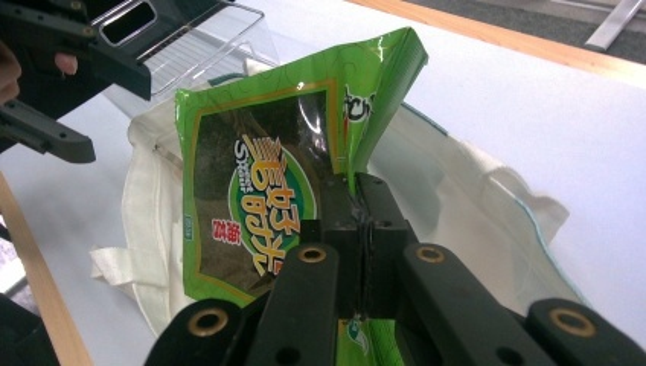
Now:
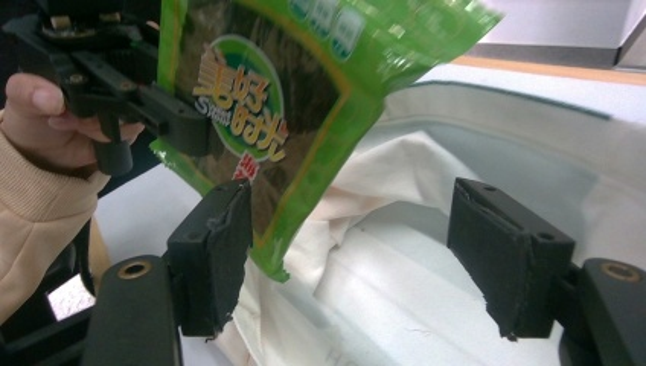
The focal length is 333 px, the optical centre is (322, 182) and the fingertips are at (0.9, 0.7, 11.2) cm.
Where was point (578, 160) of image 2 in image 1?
[433, 159]
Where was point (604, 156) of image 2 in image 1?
[447, 161]
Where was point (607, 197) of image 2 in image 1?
[449, 189]
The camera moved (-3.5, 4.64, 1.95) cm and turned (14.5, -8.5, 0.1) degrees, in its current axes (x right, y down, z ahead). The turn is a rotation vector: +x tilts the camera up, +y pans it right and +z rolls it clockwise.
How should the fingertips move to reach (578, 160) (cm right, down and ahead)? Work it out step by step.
In image 1: (433, 159)
Lens distortion: small
With the camera's turn undone = (433, 159) rotated by (-14.5, 8.5, -0.1) degrees = (494, 245)
Parallax in y = 245 − 160 = 85 px
Pixels from centre = 245 − 182 = 63 px
Depth = (focal length × move down − pixels from centre × move ahead) / parallax = (333 × 4.64 − 63 × 1.95) / 85 = (1545.12 − 122.85) / 85 = 1422.27 / 85 = 16.7 cm
Right of the camera ≈ 13.0 cm
Down from the camera ≈ -1.1 cm
From the fingertips = (right, down, depth) − fingertips = (13.0, -1.1, 16.7) − (0.9, 0.7, 11.2) = (12.1, -1.8, 5.5) cm
If I closed now, would that point be between the fingertips? no
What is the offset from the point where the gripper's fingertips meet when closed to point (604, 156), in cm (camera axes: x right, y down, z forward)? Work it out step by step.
In image 1: (447, 161)
Lens distortion: small
With the camera's turn undone = (447, 161) rotated by (-14.5, 8.5, -0.1) degrees = (510, 248)
Parallax in x = 510 − 604 = -94 px
Pixels from centre = 510 − 322 = 188 px
Depth = (focal length × move right − pixels from centre × move ahead) / parallax = (333 × (-3.5) − 188 × 1.95) / (-94) = (-1165.5 − 366.6) / (-94) = -1532.1 / (-94) = 16.3 cm
Right of the camera ≈ 14.0 cm
Down from the camera ≈ -1.3 cm
From the fingertips = (right, down, depth) − fingertips = (14.0, -1.3, 16.3) − (0.9, 0.7, 11.2) = (13.1, -2.0, 5.1) cm
If I closed now, would that point be between the fingertips? no
